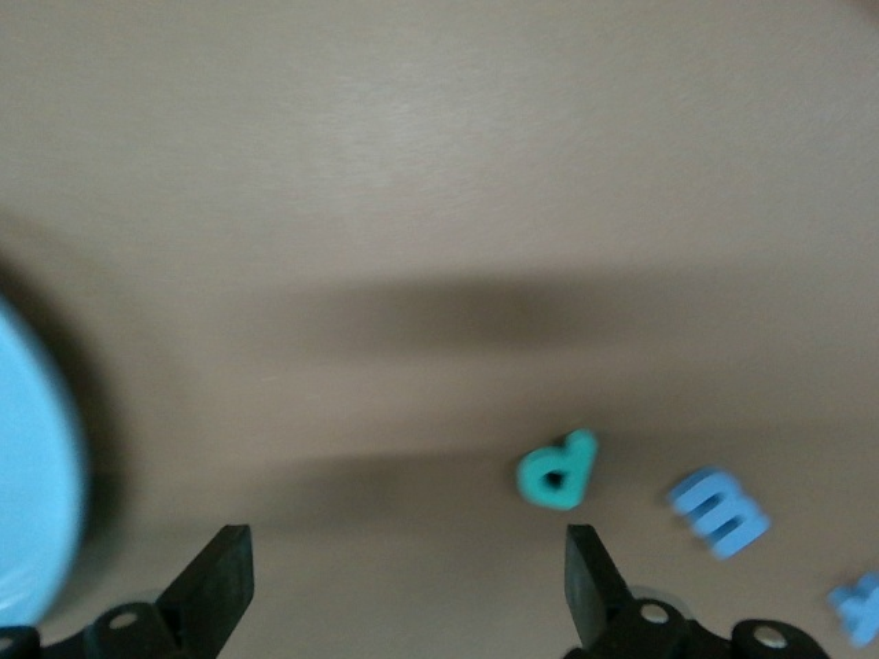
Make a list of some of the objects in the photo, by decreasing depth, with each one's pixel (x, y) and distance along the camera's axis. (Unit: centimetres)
1. teal letter d: [556, 478]; 21.9 cm
2. blue letter m: [716, 508]; 21.6 cm
3. blue plate: [43, 474]; 20.8 cm

